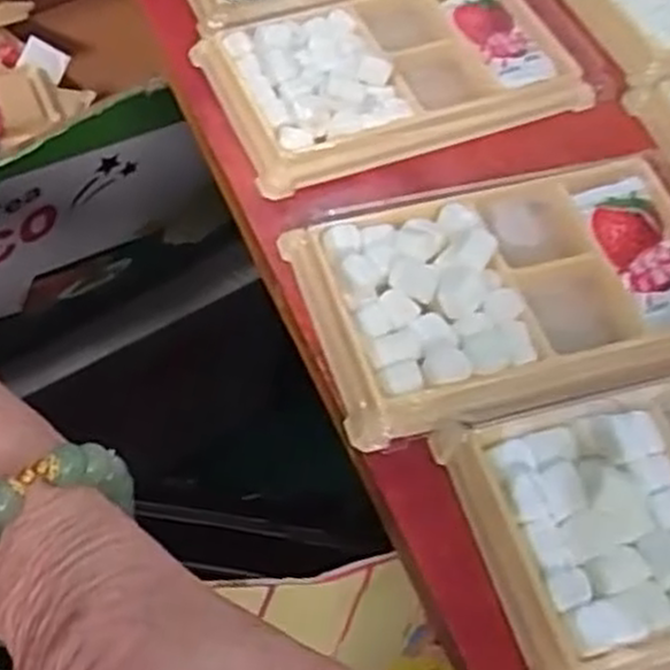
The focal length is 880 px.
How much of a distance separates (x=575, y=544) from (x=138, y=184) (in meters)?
0.416

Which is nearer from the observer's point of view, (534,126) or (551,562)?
(551,562)

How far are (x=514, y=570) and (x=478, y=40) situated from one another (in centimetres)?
20.6

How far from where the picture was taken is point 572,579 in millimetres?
243

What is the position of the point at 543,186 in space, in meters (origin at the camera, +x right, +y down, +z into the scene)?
(0.072, -0.052, 0.314)

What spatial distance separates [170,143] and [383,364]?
34.7 cm

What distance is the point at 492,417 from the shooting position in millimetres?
267

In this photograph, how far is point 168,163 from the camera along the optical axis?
0.585 metres

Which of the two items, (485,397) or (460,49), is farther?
(460,49)

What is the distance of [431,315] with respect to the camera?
28.1 centimetres

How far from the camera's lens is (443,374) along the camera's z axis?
0.268 m

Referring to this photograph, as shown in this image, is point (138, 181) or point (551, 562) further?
point (138, 181)

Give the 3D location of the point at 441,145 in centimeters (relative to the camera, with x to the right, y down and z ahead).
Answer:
(3.9, -7.1, 33.0)

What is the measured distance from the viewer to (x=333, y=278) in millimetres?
283

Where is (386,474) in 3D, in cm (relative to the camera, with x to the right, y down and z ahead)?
(1.5, 4.1, 26.4)

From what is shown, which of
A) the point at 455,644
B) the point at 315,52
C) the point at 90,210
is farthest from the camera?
the point at 90,210

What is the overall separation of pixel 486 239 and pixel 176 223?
0.410 metres

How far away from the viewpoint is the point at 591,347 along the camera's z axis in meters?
0.282

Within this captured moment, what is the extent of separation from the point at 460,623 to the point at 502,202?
0.143 meters

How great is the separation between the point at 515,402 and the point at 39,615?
0.150 metres

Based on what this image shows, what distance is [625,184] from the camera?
0.317m

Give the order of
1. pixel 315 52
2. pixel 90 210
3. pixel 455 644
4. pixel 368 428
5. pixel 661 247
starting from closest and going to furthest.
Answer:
pixel 455 644, pixel 368 428, pixel 661 247, pixel 315 52, pixel 90 210

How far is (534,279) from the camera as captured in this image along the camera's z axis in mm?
293
